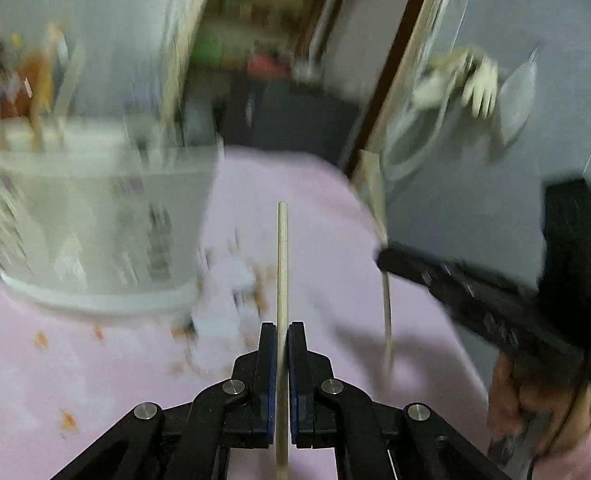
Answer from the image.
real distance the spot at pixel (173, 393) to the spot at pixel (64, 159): 158 mm.
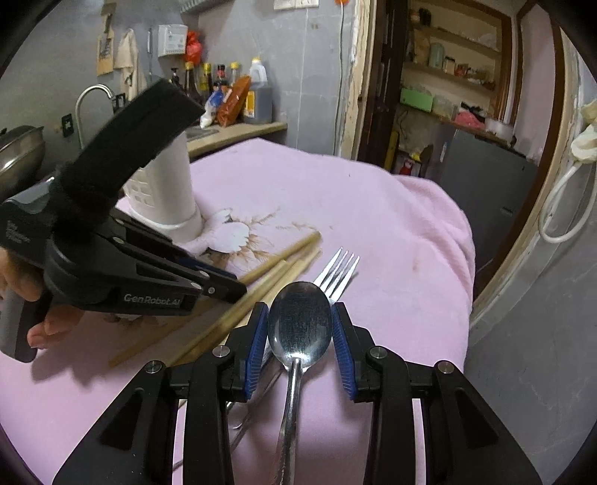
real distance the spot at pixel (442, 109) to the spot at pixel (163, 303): 1986 mm.
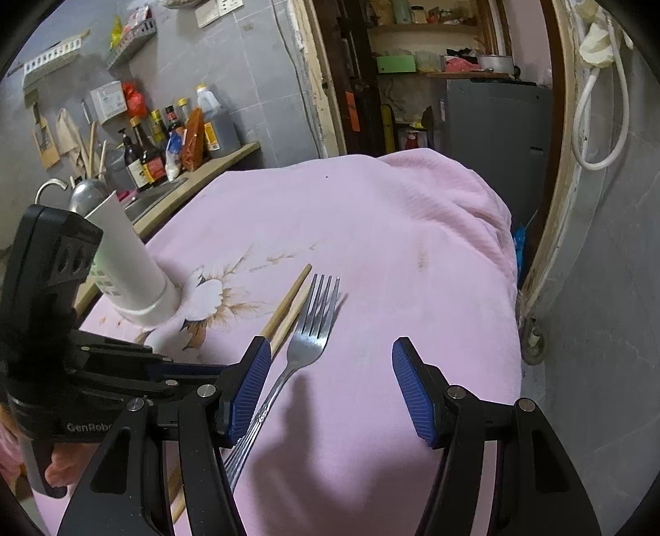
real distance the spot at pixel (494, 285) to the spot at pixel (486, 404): 120 mm.
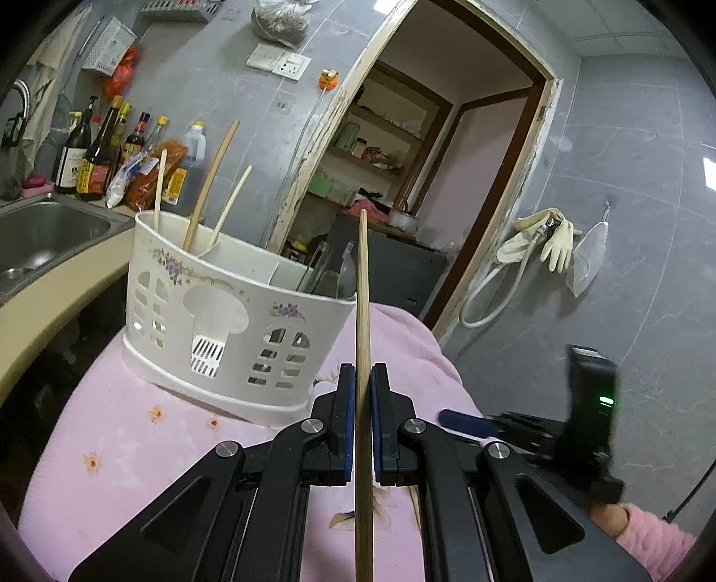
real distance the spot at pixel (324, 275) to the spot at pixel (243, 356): 84 mm.
